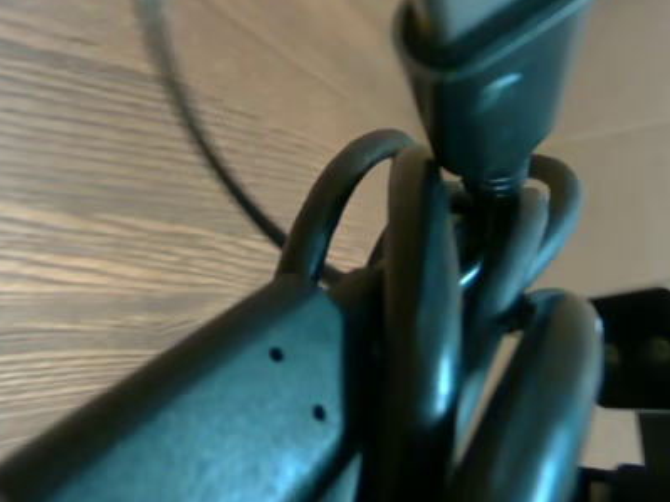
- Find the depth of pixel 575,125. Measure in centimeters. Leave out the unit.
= 87.0
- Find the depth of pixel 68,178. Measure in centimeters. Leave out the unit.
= 32.3
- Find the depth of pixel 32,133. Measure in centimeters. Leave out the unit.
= 30.5
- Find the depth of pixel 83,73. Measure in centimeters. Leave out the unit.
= 34.5
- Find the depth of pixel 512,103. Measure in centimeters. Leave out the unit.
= 8.9
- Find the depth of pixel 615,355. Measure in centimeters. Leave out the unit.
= 20.4
